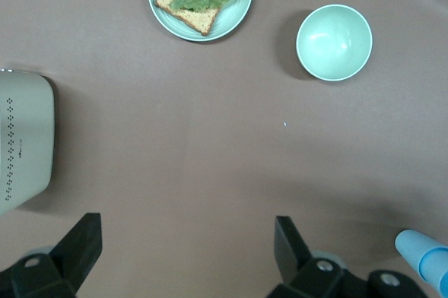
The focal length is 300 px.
Q1. Horizontal and vertical move so the jaws point at the toaster? (Unit: m) A rough figure will do. Format: JSON Count right and down as positive.
A1. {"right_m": -0.31, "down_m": -0.06}

Q2. how far is the toaster in front of gripper along the direction its pointing
(Unit: m) A rough figure will do. Format: JSON
A2. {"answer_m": 0.31}

